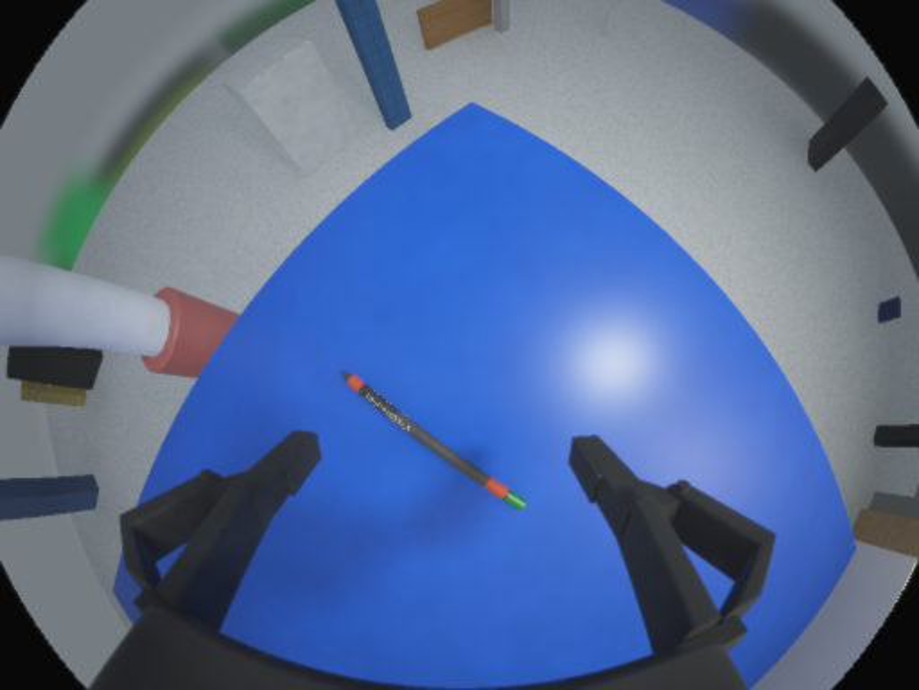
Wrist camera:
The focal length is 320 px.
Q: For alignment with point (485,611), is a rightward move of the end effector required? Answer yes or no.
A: Yes.
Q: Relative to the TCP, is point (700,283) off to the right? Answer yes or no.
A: Yes.
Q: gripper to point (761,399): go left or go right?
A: Right.
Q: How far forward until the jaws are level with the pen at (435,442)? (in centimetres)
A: Approximately 7 cm.
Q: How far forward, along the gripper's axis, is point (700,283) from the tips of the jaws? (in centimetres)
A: Approximately 10 cm.
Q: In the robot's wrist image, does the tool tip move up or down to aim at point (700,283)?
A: Up.
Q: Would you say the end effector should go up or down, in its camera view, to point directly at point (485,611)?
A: Down.
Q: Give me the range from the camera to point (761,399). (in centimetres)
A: Approximately 17 cm.
